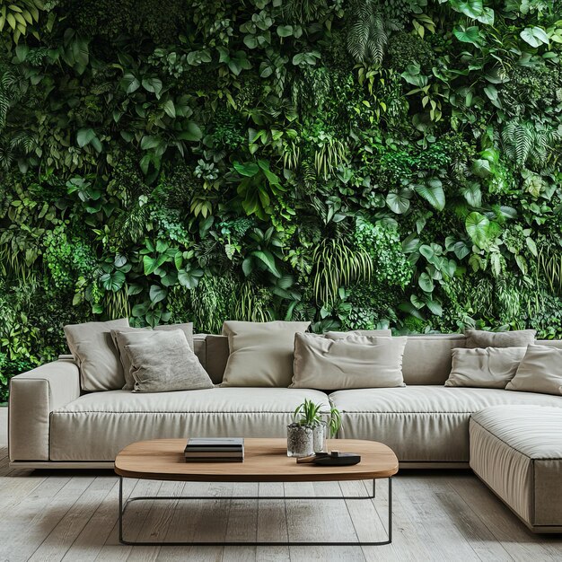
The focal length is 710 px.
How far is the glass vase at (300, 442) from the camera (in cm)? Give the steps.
Edge pixels: (294, 423), (295, 457)
Real span ≈ 13.6 cm
Apparent span = √((295 - 294)² + (457 - 423)²) = 34 px
Depth = focal length · real span / apparent span = 710 · 13.6 / 34 = 284.0 cm
